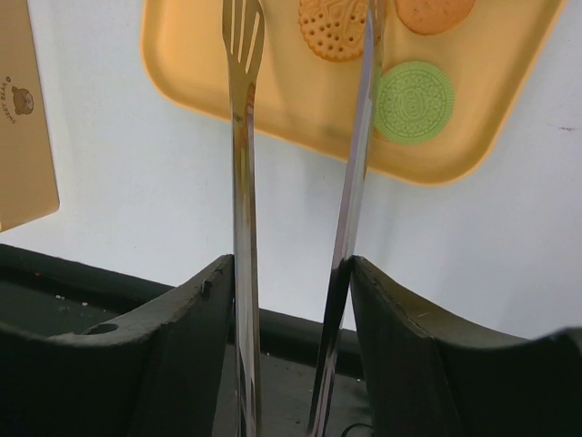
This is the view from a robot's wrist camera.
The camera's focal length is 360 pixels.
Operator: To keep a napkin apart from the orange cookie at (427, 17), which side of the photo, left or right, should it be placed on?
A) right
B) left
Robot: B) left
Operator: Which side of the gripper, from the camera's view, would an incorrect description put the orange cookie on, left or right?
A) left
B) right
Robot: A) left
